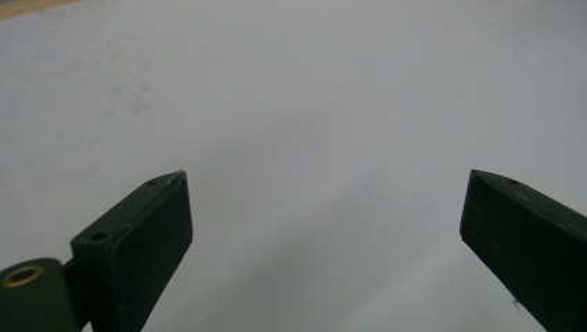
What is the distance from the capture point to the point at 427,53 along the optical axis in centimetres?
23.8

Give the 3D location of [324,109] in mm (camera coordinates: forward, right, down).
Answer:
(205, 21, -38)

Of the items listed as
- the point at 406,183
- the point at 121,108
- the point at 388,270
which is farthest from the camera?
the point at 121,108

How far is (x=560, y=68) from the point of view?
8.86 inches

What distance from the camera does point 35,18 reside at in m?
0.275

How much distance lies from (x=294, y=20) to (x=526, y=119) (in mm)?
197

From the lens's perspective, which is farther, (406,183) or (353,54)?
(353,54)

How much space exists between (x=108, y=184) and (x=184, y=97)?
0.256 feet

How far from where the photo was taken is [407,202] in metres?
0.164

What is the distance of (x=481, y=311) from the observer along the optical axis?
132 millimetres

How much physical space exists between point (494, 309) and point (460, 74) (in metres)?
0.165

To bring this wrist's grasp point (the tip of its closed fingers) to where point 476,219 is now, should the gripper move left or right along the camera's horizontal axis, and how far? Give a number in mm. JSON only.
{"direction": "right", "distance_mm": 45}

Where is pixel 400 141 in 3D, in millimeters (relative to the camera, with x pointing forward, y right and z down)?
(188, 67, -15)

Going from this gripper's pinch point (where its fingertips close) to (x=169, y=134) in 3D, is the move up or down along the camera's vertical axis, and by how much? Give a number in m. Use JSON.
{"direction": "up", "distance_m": 0.028}

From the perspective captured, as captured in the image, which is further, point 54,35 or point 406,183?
point 54,35

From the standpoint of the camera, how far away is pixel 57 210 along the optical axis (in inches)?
6.45

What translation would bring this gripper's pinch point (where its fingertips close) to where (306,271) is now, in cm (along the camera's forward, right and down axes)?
(2.9, -0.3, 4.3)

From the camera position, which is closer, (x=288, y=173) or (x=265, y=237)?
(x=265, y=237)

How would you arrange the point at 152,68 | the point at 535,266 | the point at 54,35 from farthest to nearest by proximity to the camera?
the point at 54,35 → the point at 152,68 → the point at 535,266

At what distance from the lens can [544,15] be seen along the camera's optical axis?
26.6 cm

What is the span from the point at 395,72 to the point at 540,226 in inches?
7.08

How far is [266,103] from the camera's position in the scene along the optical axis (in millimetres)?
209

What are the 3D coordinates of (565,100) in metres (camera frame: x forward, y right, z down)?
(0.206, 0.188, -0.046)

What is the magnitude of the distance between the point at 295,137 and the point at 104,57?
0.579 ft

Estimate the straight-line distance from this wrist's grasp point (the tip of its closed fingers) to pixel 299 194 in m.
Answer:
0.055

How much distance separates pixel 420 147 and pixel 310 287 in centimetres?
10.8

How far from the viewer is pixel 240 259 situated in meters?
0.147
